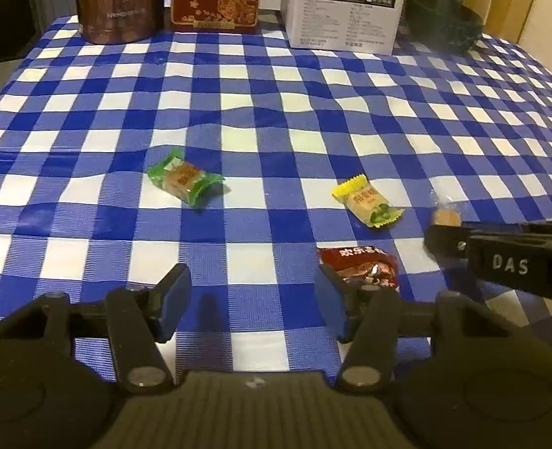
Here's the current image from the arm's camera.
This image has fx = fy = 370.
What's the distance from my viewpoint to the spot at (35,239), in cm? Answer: From the lens, the spot at (35,239) is about 19.0 cm away.
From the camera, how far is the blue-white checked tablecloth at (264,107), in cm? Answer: From the viewpoint of this photo, the blue-white checked tablecloth at (264,107) is 30.9 cm away.
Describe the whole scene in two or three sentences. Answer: Several small wrapped items, with green, yellow and reddish-brown wrappers, are spread out on a blue-and-white checked tablecloth. A white box and other containers stand along the far edge of the table. Black gripper parts are visible at the bottom and right of the view.
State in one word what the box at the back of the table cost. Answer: Unknown
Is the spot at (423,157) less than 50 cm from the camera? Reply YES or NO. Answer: YES.
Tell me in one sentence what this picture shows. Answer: It shows a black gripper over a table with a checked cloth, where small wrapped items lie scattered and a few containers stand at the back.
